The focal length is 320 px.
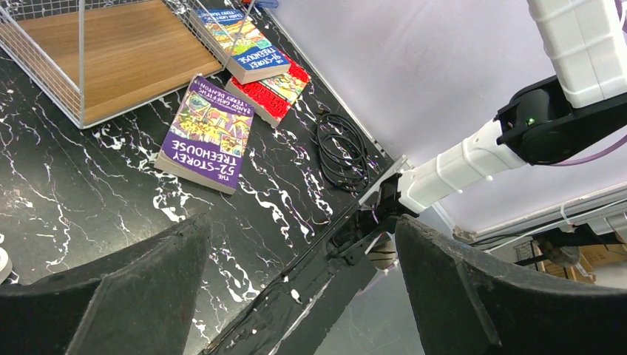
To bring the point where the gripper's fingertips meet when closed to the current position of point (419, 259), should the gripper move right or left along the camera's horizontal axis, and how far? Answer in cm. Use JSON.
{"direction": "right", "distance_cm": 4.4}

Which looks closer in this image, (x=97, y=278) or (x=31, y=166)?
(x=97, y=278)

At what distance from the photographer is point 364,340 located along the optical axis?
565 mm

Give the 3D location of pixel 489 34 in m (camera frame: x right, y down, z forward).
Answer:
(0.367, -0.296, 0.639)

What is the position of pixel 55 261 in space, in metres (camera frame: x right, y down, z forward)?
(-0.306, 0.098, 0.383)

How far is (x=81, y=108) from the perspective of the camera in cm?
42.5

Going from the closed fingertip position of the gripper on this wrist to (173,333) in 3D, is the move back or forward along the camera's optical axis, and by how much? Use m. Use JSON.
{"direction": "back", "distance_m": 0.042}

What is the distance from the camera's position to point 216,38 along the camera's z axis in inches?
25.49

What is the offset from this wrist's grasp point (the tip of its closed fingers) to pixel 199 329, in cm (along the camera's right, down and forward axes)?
(-14.6, 18.6, 28.4)

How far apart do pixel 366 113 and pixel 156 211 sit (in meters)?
0.610

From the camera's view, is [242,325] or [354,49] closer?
[242,325]

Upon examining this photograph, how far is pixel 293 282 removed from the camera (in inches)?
21.35

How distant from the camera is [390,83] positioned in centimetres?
80.5

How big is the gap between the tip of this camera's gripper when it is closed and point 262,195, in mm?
443

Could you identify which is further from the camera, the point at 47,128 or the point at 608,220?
the point at 608,220

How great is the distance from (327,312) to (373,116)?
53.9cm

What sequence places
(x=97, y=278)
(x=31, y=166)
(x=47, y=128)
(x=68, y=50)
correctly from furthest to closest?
(x=68, y=50)
(x=47, y=128)
(x=31, y=166)
(x=97, y=278)

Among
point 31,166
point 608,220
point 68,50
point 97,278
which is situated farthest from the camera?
point 608,220

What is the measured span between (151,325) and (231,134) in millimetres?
510

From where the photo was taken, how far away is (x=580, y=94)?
0.333m

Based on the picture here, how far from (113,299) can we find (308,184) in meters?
0.585

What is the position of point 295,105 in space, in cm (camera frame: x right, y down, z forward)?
(-2.9, -17.5, 74.5)

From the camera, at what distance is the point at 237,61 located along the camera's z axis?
0.635 metres

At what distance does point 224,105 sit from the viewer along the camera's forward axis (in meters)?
0.600

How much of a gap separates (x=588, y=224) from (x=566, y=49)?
21.55 inches

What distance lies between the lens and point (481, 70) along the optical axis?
67.7 cm

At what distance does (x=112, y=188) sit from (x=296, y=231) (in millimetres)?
304
